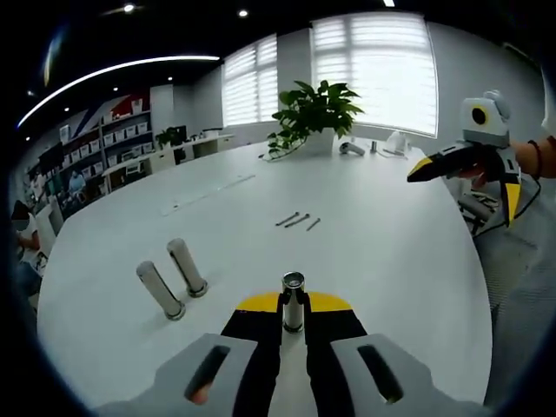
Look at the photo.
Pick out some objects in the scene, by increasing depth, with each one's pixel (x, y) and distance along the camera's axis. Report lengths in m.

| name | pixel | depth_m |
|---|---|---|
| green potted plant | [311, 118] | 0.711 |
| green potted plant | [168, 137] | 2.485 |
| window blind | [249, 90] | 3.008 |

